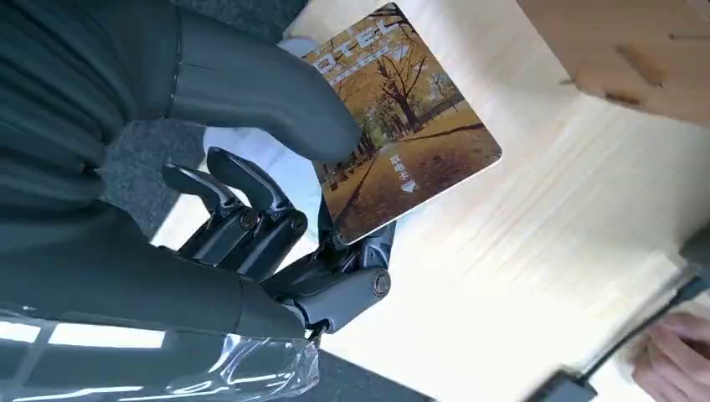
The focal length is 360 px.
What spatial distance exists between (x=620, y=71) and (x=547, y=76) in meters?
0.050

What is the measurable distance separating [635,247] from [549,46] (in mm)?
204

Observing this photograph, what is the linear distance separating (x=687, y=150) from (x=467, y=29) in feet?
0.677

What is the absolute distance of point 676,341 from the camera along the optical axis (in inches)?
13.04

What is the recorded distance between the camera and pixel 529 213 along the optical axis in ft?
0.913

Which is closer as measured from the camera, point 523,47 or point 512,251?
point 523,47

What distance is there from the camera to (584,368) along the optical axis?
0.376 metres

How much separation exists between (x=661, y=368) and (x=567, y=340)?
0.286ft

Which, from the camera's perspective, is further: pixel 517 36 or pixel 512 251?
pixel 512 251

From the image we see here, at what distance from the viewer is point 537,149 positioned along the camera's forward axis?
9.97 inches

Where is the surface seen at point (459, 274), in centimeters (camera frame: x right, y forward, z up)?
(8.4, 29.5, -5.8)

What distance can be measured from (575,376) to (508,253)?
7.65 inches

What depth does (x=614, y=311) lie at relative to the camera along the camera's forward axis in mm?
344

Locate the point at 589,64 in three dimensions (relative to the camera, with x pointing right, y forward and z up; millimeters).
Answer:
(133, 204, 79)

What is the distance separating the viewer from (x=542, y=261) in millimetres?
303

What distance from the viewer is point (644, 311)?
0.349 m

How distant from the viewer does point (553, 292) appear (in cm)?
32.2

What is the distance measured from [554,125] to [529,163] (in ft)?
0.099

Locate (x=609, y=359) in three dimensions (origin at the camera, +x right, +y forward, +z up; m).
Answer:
(0.261, 0.368, -0.160)

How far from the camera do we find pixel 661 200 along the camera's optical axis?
29.2 cm

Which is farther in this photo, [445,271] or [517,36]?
[445,271]
